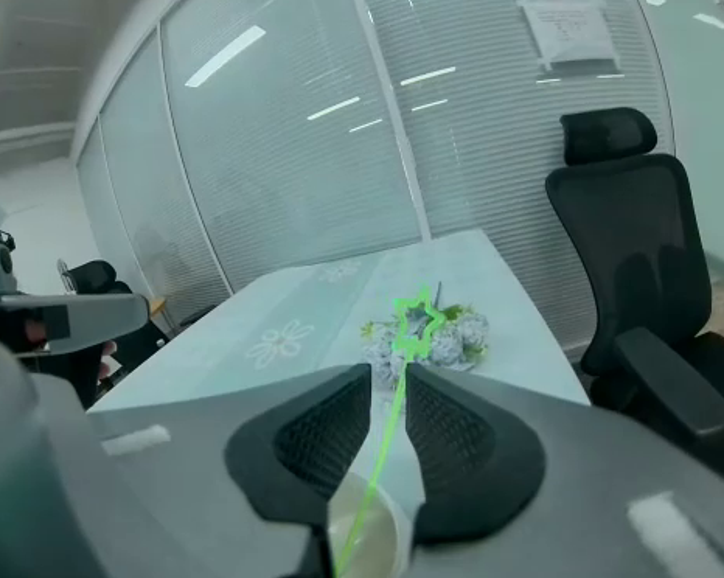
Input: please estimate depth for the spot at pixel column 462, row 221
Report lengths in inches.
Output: Approx. 30.5 in.
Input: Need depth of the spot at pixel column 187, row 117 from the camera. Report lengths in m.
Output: Approx. 0.886 m.
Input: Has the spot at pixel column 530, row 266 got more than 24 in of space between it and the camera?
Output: Yep.
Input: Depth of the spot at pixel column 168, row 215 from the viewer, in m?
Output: Approx. 1.250 m.
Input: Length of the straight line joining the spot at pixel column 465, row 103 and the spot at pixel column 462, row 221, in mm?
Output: Approx. 417 mm.
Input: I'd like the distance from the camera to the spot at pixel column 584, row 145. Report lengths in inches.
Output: Approx. 17.0 in.
